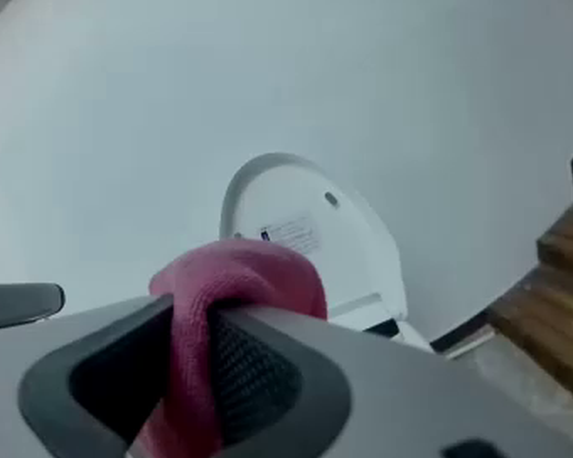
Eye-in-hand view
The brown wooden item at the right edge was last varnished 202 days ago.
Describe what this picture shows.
A gripper holds a bunched pinkish-red cloth in front of what looks like a white toilet with its lid up, with a pale surface behind it and brown wood at the right edge.
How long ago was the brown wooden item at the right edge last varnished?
202 days ago
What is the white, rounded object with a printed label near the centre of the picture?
It looks like a raised toilet lid.
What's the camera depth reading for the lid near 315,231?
~69.6 centimeters
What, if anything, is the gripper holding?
It is holding a bunched pinkish-red cloth.
